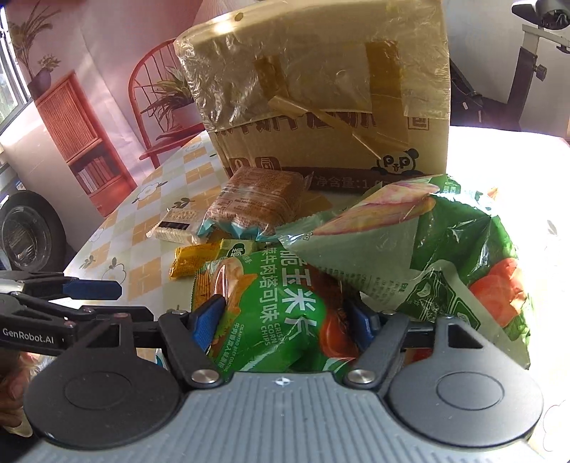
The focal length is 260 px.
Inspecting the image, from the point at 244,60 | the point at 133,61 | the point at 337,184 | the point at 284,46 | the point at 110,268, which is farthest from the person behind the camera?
the point at 133,61

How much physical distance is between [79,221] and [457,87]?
66.06 inches

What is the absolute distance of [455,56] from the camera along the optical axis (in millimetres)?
865

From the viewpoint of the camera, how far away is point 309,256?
0.393ft

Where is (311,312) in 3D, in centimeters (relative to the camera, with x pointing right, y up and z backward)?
(1.2, -3.3, -10.8)

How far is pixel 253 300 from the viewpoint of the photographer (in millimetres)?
116

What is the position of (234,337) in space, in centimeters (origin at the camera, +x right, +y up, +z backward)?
(-2.0, -4.3, -10.6)

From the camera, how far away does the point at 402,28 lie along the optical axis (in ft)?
0.478

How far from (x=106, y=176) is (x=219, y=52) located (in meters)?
0.832

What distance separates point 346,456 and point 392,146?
25.2cm

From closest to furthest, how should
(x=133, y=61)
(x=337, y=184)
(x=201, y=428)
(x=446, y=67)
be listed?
(x=201, y=428) < (x=446, y=67) < (x=337, y=184) < (x=133, y=61)

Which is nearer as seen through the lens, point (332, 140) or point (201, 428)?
point (201, 428)

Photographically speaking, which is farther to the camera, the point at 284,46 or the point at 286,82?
the point at 286,82

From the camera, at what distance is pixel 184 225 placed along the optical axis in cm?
31.8

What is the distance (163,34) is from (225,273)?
0.896m

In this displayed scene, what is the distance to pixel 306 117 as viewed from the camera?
25.1 cm

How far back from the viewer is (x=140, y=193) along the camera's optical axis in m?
0.495

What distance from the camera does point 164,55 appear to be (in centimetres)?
66.0

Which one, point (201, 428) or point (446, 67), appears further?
point (446, 67)

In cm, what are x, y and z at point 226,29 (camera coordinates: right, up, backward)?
(-5.5, 20.1, -19.9)

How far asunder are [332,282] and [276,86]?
0.204 m

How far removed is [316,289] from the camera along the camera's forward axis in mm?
119

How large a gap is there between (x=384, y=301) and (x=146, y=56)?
37.12 inches
